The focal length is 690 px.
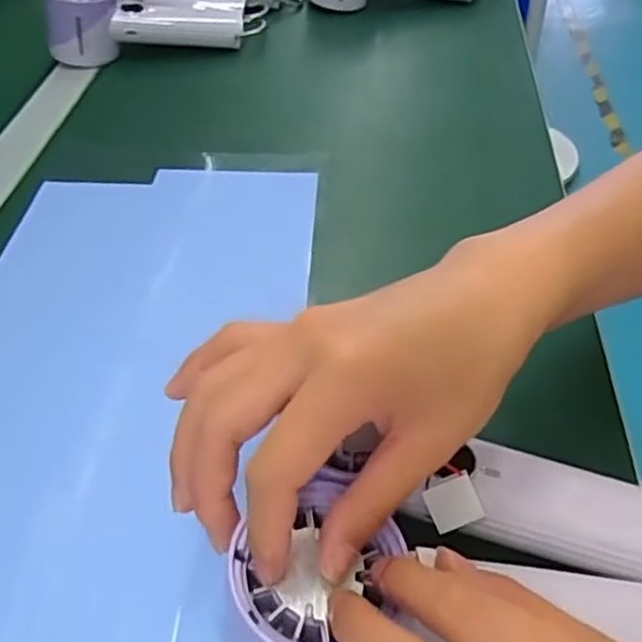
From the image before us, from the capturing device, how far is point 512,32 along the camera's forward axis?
2.219ft

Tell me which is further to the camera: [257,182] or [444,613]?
[257,182]

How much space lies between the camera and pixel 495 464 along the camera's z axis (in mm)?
297

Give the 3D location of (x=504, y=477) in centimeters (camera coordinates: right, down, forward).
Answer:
(7.7, 6.6, 29.2)

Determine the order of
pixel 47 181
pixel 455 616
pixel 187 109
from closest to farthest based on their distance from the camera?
pixel 455 616 < pixel 47 181 < pixel 187 109

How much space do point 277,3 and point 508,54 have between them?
9.45 inches

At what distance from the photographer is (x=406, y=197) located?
1.648 feet

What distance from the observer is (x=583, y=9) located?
2421 mm

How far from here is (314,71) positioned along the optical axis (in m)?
0.640

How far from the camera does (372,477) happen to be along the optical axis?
240 millimetres

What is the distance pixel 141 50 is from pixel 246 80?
0.341ft

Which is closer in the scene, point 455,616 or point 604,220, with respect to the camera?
point 455,616

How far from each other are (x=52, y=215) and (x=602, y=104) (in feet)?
5.807

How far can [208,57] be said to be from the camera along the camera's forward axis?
0.644 meters

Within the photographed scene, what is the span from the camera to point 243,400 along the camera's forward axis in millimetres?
236

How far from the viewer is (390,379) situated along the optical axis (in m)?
0.225

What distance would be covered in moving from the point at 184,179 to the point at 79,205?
7.6 cm

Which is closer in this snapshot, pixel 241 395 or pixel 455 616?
pixel 455 616

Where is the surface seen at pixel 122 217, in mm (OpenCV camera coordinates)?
(-141, -73, 489)

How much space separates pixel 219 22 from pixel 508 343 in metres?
0.510

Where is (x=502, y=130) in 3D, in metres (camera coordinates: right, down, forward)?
(0.146, -0.154, 0.551)

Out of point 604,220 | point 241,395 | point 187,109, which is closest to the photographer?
point 241,395

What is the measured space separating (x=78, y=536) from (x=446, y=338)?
240 millimetres
